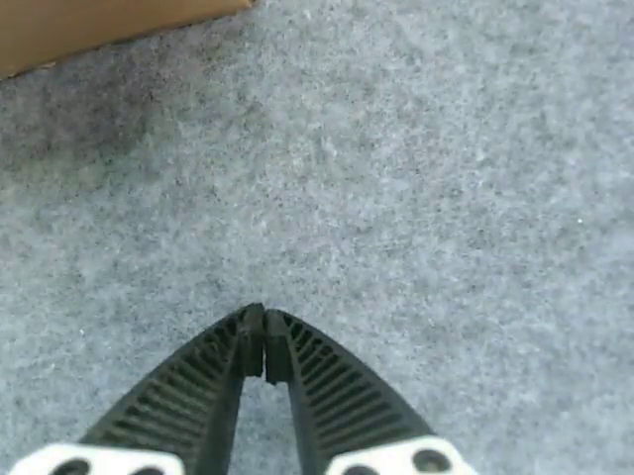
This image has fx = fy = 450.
What's the distance from my viewpoint to the spot at [264, 102]?
Answer:
Its depth is about 0.152 meters.
what depth is the spot at [146, 244] at
Answer:
Roughly 0.155 meters.
How much distance separates the camera from the spot at [140, 405]?
Answer:
Roughly 0.088 meters.
What's the depth to the spot at [513, 158]?
Answer:
Around 0.136 meters.
How far is the spot at [420, 97] from me, looking through this camera?
Answer:
It's about 0.143 meters away.
What distance separates the spot at [409, 228] from the camera?
Answer:
Roughly 0.139 meters from the viewpoint.
what is distance between the spot at [409, 228] and the spot at [146, 244]
Answer:
Close to 0.090 meters.
